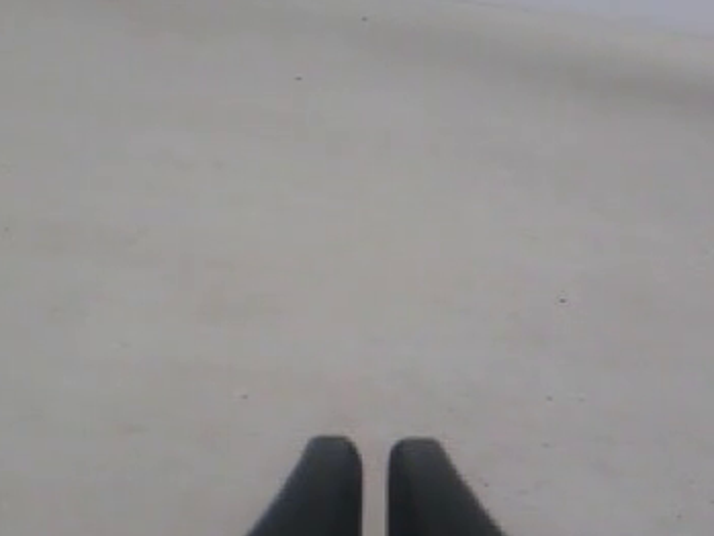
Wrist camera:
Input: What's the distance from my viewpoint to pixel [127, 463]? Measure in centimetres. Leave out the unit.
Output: 32.3
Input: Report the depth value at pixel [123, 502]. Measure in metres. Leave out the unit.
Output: 0.310
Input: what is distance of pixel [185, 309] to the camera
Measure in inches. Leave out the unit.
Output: 15.2
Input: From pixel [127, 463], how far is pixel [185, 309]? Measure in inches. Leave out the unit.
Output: 3.1
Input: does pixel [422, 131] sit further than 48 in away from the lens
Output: No
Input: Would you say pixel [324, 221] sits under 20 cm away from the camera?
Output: No
